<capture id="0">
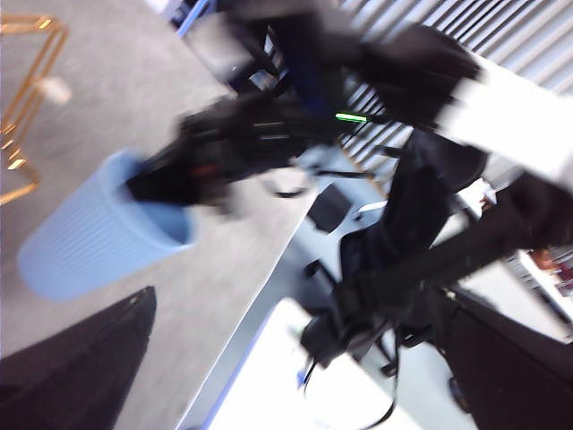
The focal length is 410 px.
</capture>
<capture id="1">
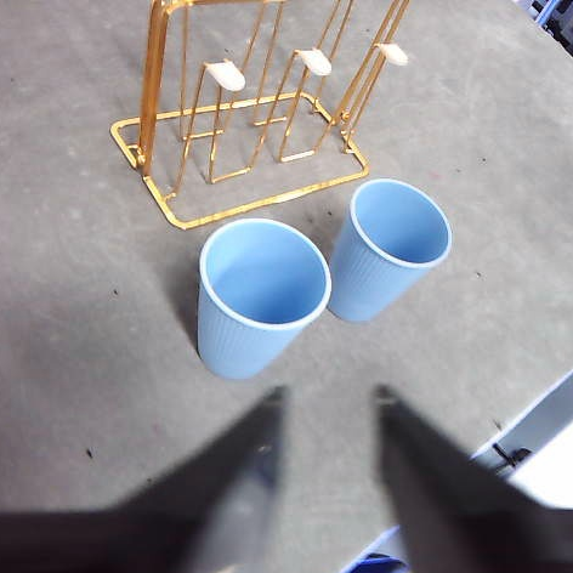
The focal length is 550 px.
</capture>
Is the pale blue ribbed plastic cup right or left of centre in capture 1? Right
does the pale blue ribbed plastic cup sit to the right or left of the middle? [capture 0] Left
